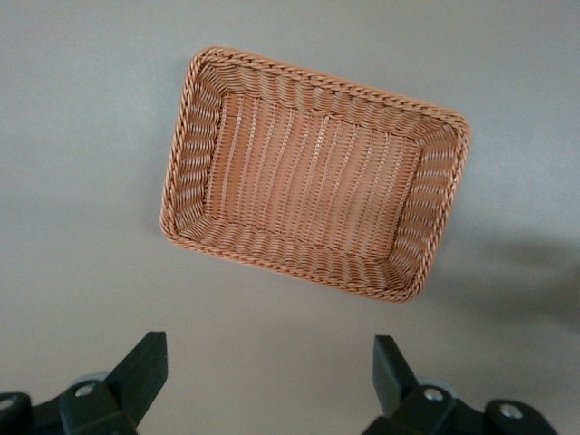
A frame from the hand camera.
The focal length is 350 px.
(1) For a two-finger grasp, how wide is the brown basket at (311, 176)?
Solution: 9.6 in
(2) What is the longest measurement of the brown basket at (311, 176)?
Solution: 13.5 in
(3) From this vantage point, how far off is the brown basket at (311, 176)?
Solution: 19.0 in
